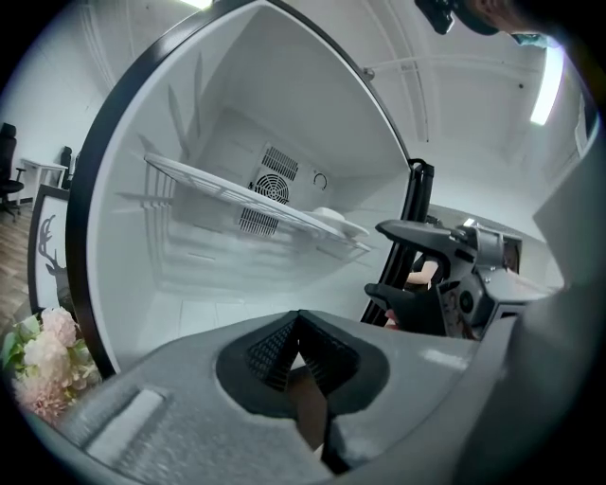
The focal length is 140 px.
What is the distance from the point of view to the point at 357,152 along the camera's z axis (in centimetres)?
26.2

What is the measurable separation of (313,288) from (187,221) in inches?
13.16

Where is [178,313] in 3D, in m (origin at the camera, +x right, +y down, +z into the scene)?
(-0.201, 0.119, 0.178)

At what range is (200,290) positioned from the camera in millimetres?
260

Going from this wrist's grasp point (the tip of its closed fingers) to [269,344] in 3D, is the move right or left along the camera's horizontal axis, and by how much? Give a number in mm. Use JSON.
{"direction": "left", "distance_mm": 26}

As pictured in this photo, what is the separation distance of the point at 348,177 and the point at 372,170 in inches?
2.99

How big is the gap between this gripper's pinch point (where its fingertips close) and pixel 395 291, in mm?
138

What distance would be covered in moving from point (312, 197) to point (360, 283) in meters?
0.25

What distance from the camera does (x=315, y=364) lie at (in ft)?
0.27

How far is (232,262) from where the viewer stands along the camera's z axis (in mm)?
297

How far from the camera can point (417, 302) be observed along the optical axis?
13.9cm

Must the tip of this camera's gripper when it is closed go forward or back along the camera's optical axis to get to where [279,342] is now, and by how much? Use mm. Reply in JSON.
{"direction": "back", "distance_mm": 32}

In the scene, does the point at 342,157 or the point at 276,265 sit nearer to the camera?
the point at 342,157

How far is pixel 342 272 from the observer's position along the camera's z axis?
32.7cm

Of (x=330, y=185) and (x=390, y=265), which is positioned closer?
(x=390, y=265)

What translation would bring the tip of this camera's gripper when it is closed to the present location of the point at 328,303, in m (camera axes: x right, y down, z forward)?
(0.059, 0.102, 0.224)

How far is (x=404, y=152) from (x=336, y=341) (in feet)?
1.11

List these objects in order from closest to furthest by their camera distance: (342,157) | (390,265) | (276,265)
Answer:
(390,265) → (342,157) → (276,265)

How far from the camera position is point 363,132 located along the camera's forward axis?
20.5cm

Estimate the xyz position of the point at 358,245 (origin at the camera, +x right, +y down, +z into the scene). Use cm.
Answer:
(11.0, 1.0, 26.4)

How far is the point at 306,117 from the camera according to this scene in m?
0.21

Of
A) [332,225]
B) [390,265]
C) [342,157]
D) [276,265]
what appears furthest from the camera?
[276,265]

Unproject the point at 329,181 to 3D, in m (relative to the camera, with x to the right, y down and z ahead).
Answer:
(0.085, -0.175, 0.398)

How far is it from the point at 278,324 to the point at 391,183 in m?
0.34

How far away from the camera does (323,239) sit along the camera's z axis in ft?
1.29

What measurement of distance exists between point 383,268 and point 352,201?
18.2 cm
